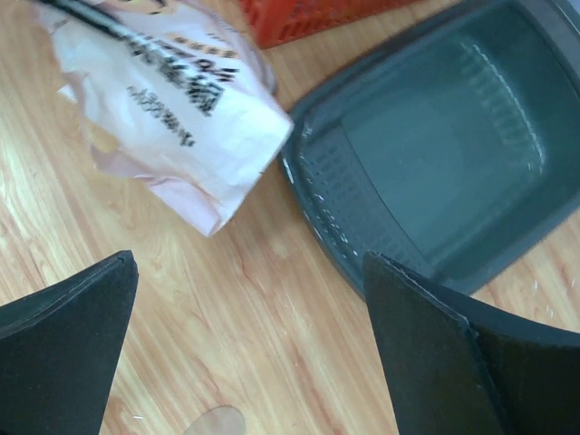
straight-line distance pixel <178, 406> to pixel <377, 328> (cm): 32.4
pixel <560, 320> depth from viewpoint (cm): 53.0
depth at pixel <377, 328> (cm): 13.8
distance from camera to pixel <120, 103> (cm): 28.3
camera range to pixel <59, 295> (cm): 9.4
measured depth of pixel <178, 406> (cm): 38.5
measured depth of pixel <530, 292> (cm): 52.1
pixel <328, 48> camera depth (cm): 46.5
